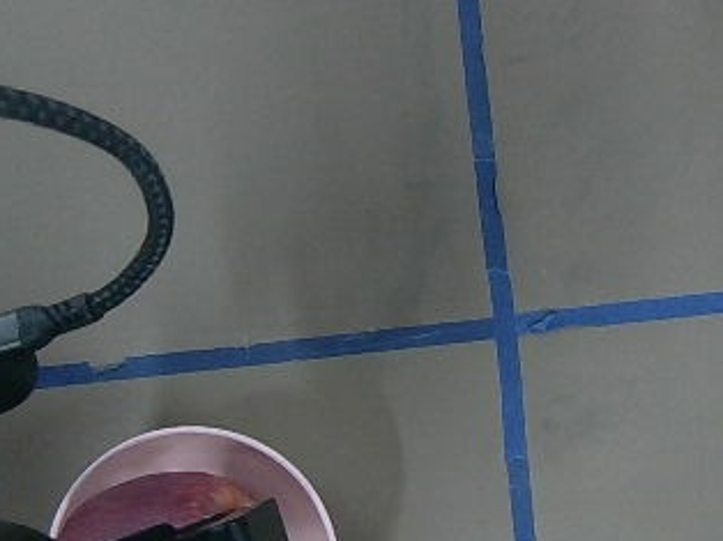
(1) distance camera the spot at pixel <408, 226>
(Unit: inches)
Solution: 19.0 inches.
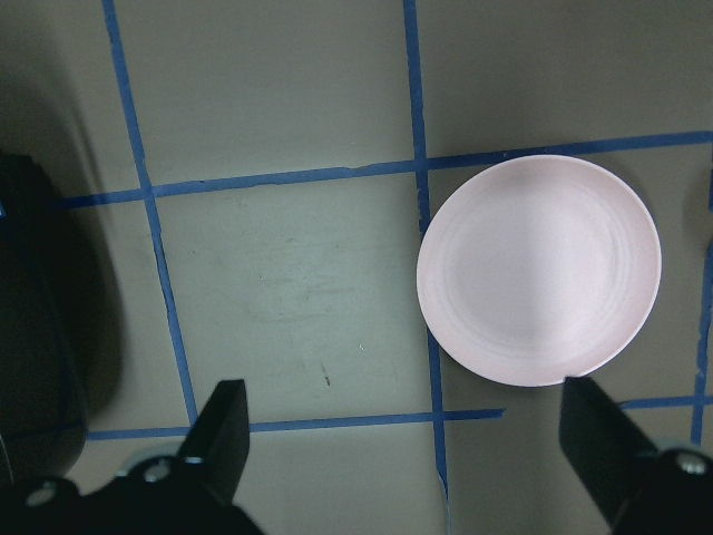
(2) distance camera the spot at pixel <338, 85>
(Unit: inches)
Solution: 16.6 inches.
